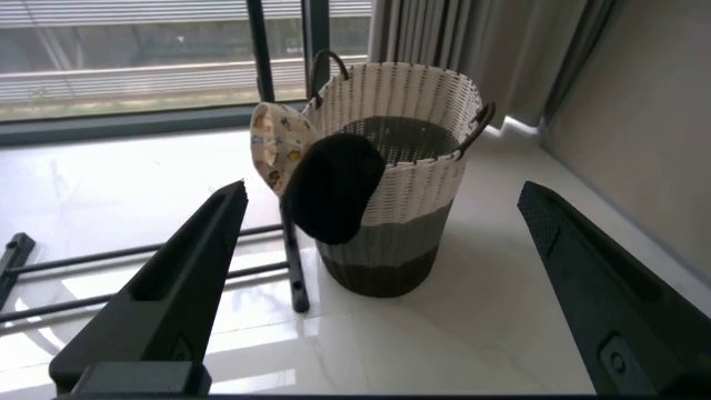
**Question:** Tell me the distance from the viewpoint to pixel (522, 112).
**Answer:** 57.1 inches

**Question:** How far does pixel (393, 311) sit from pixel (90, 67)?
**Answer:** 52.3 inches

**Question:** what is distance between pixel (28, 346) and pixel (522, 112)
**Answer:** 66.2 inches

**Question:** Not the pixel distance, the real one: how far is pixel (438, 348) from pixel (206, 42)?
**Answer:** 49.3 inches

**Question:** Would pixel (233, 361) be farther from the viewpoint than pixel (90, 67)?
**Answer:** no

**Question:** what is distance of pixel (393, 311) to the camera
**Answer:** 34.3 inches

**Question:** Guess how far pixel (28, 346) is from the lens.
**Answer:** 29.8 inches

